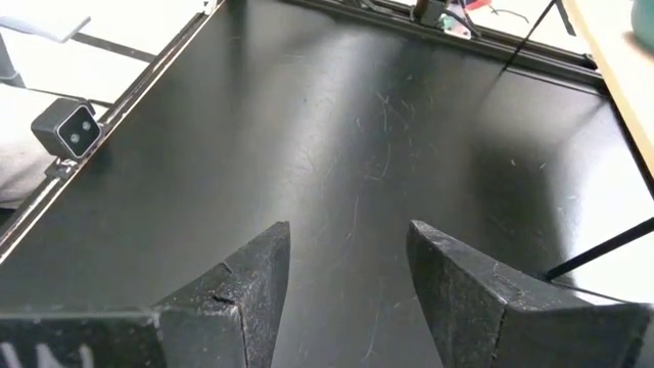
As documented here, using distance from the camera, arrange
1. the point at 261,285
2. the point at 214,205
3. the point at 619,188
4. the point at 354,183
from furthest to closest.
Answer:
1. the point at 619,188
2. the point at 354,183
3. the point at 214,205
4. the point at 261,285

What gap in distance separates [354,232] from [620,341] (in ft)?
1.034

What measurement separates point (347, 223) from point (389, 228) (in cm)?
4.7

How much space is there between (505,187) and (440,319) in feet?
1.314

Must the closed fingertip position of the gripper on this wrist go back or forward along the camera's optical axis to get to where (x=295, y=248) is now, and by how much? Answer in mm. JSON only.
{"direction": "forward", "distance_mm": 224}

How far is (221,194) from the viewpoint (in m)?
0.356

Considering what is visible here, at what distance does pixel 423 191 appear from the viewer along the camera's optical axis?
40.3 cm

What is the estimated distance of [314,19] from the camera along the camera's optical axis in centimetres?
59.8

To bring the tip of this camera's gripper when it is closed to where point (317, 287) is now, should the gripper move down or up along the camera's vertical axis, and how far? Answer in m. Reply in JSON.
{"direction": "down", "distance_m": 0.078}

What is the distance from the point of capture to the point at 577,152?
496 mm

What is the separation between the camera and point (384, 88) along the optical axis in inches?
20.14

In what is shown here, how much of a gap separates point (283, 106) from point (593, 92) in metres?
0.574

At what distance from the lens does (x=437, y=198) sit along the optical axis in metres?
0.400

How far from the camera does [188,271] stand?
0.303 meters

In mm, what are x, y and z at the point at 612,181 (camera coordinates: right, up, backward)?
(410, 5, -469)

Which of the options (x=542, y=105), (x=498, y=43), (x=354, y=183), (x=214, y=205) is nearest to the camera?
(x=214, y=205)

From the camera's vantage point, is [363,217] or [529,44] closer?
[363,217]

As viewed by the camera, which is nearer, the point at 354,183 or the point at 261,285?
the point at 261,285

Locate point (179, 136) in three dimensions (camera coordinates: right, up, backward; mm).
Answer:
(-172, 57, -392)

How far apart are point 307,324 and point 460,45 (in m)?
0.570

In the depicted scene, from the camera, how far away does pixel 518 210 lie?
41.0 centimetres

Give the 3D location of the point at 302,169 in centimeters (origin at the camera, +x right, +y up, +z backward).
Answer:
(-2.6, 1.8, -39.4)

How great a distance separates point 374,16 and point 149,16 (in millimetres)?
1859

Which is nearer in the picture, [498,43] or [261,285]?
[261,285]

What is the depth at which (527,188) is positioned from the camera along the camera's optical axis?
0.434 m

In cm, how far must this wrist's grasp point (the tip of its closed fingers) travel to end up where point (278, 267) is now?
3.3

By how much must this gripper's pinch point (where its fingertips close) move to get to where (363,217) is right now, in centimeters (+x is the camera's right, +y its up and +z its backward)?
(3.1, -1.7, -25.8)
